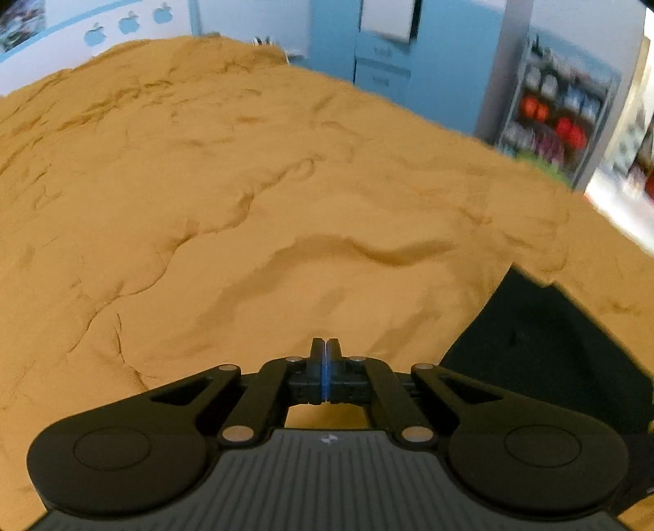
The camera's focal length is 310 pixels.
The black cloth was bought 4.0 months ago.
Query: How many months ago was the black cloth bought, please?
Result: 4.0 months ago.
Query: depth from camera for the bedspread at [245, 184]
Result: 32.9 cm
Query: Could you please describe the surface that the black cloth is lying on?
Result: It is lying on a large, mustard-yellow fabric cover.
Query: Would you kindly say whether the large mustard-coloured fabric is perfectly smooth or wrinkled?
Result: It's wrinkled.
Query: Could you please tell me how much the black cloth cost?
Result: Can't tell from the photo.
